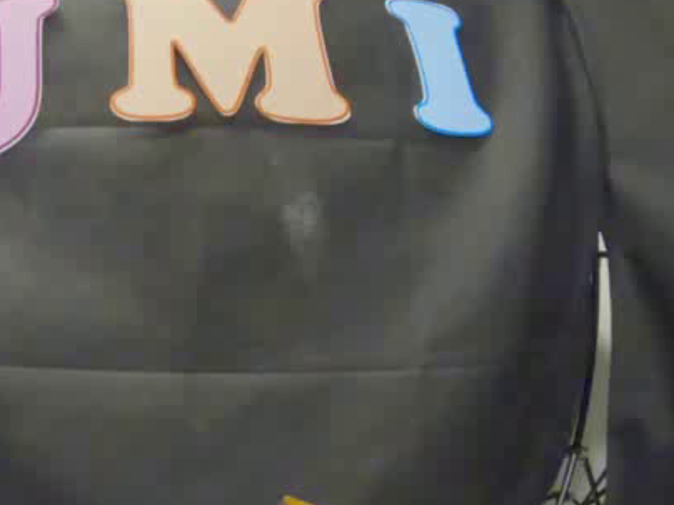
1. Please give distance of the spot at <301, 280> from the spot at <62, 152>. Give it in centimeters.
36.4 cm.
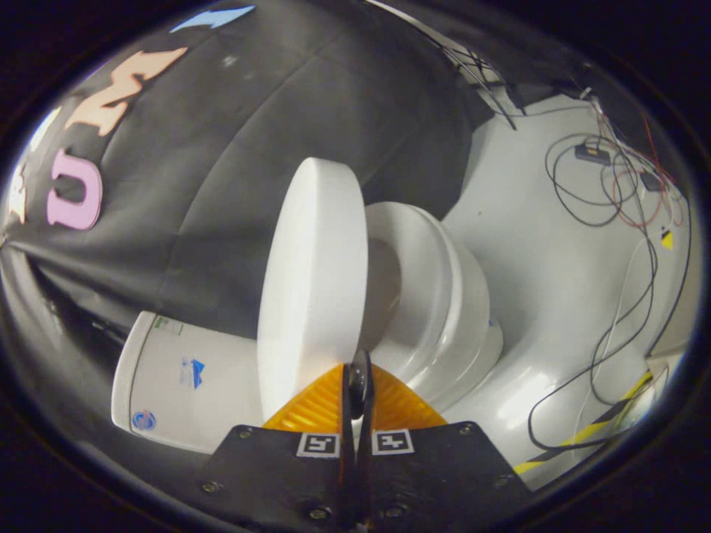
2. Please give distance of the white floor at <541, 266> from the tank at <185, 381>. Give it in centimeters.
71.5 cm.
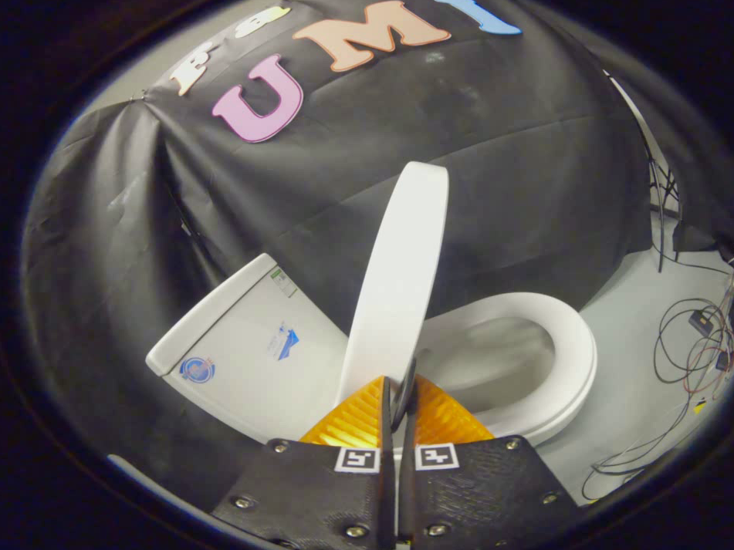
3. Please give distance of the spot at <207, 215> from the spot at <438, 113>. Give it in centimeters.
67.0 cm.
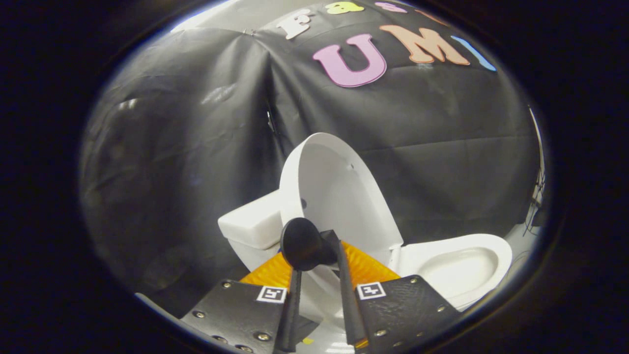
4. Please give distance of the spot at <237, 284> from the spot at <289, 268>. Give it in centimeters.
3.9 cm.
